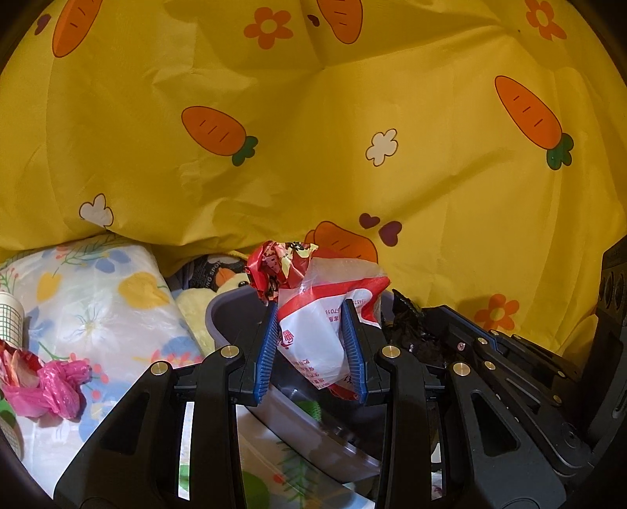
Q: Depth estimate for the red foil wrapper at pixel (270, 266), please. No need to be exact. Say it as you would aloud.
A: twelve centimetres
Q: Estimate how far from the lens the yellow cloth at pixel (314, 137) is. No need to be exact. Say it as you would aloud.
A: forty-four centimetres
Q: Relative to the camera, is the crumpled red-and-white plastic bag at pixel (314, 313) nearer than the surface at (325, 440)? Yes or no?
A: yes
Q: In terms of distance from the camera, by what margin does the surface at (383, 160) exceed the surface at (318, 333)? No need to be exact. Say it as you would aloud.
A: twenty-six centimetres
Q: What distance is the black scrap at pixel (408, 325) from the camera at? No need to be exact. Say it as you would aloud.
A: fifteen centimetres
Q: Estimate the distance from the camera to the surface at (323, 113). No need to be exact. Say it as you would aloud.
A: forty-one centimetres
